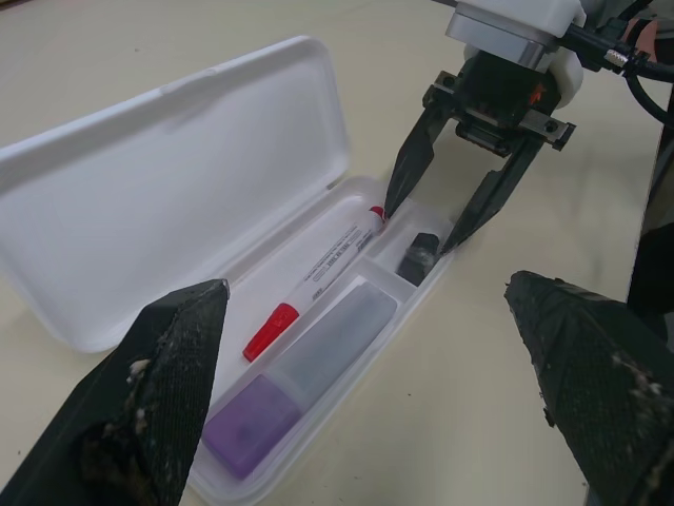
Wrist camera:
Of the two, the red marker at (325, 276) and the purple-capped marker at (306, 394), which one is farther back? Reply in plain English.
I think the red marker.
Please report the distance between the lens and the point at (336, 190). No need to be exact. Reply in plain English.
Roughly 288 mm from the viewpoint.
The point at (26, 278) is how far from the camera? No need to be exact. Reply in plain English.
Depth: 159 mm.
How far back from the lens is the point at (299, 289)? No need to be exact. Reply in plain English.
It's about 232 mm away.
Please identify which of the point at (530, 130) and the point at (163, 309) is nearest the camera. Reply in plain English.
Going with the point at (163, 309).
